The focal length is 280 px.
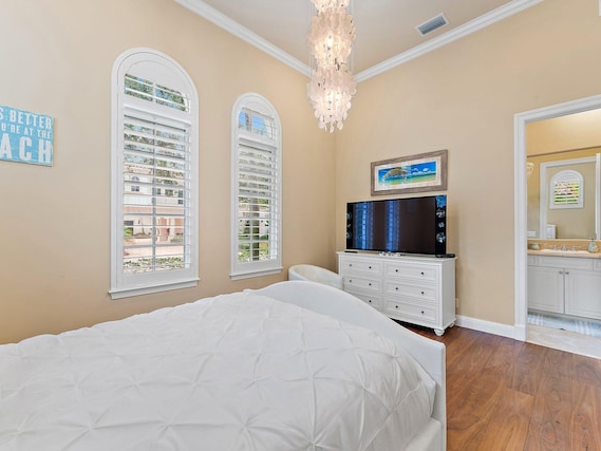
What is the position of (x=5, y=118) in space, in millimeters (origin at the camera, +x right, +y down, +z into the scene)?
(-1927, -700, 1899)

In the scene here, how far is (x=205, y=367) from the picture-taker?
1.04 m

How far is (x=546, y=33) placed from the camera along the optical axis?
265 centimetres

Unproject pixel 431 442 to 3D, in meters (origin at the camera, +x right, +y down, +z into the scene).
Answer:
(0.53, 0.88, 1.12)

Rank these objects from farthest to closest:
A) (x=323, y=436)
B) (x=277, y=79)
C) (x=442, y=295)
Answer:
(x=277, y=79), (x=442, y=295), (x=323, y=436)

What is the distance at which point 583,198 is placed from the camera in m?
3.70

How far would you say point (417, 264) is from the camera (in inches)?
120

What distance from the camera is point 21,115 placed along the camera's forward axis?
195 centimetres

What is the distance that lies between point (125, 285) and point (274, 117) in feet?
8.05

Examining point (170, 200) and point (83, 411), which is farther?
point (170, 200)

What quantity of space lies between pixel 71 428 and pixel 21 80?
2.33 m

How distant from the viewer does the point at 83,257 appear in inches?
86.5

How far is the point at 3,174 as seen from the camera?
6.22ft

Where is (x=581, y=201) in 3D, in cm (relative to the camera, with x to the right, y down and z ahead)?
(383, -33, 372)

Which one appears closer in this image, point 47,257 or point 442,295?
point 47,257

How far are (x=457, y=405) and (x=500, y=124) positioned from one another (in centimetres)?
274

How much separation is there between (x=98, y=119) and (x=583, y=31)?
425 centimetres

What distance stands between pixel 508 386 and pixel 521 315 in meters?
1.08

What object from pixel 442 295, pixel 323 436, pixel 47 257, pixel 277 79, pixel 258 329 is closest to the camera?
pixel 323 436

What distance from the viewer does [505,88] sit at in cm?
290

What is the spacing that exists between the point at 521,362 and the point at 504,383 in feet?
1.57

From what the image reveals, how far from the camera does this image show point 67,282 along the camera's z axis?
6.99 feet

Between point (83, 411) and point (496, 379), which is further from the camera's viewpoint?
point (496, 379)
